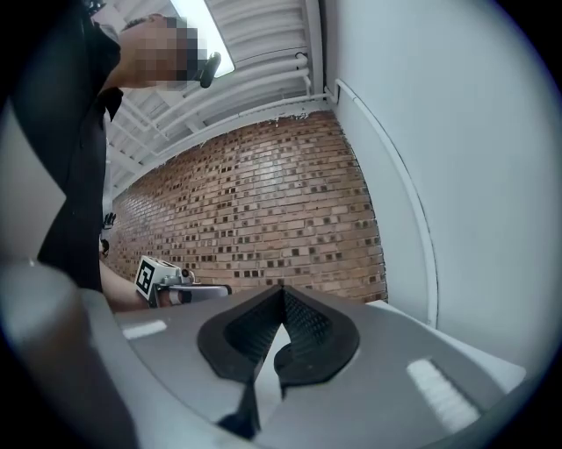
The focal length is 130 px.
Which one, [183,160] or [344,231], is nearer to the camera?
[344,231]

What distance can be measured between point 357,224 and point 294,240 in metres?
0.430

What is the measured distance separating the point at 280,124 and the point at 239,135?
0.443m

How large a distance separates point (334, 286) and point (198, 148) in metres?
1.927

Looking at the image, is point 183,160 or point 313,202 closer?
point 313,202

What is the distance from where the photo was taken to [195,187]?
45.31 inches

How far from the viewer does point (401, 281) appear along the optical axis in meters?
0.526

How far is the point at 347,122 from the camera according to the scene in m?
0.876

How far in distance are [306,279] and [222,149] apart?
4.652 ft

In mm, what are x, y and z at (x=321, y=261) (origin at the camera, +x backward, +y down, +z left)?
(-795, 243, -235)

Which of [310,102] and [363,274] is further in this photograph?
[310,102]

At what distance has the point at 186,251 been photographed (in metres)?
1.002

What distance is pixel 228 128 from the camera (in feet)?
4.124

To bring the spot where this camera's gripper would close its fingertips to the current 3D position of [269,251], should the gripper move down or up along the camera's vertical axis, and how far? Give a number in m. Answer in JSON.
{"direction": "down", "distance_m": 0.137}

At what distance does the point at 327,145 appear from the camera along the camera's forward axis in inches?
38.87

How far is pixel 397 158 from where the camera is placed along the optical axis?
45.9 cm

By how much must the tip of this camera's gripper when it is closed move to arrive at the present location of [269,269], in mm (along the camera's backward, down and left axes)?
(-737, 255, 91)

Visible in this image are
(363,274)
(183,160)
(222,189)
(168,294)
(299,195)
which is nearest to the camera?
(168,294)

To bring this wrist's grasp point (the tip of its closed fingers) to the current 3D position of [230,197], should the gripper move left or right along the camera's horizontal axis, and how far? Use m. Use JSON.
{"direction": "left", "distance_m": 0.428}

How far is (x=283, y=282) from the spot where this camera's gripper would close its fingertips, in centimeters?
77.5

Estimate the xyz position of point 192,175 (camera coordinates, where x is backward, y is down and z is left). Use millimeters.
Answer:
(-1204, -497, 963)

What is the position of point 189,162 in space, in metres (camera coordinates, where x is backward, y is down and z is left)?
(-1.282, -0.701, 1.102)

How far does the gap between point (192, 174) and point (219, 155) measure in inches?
14.33

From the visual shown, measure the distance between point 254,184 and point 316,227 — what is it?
582 mm

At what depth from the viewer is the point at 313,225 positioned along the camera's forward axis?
85.7cm

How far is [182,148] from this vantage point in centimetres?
136.7

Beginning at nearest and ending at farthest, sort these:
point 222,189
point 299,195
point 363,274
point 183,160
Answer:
point 363,274, point 299,195, point 222,189, point 183,160
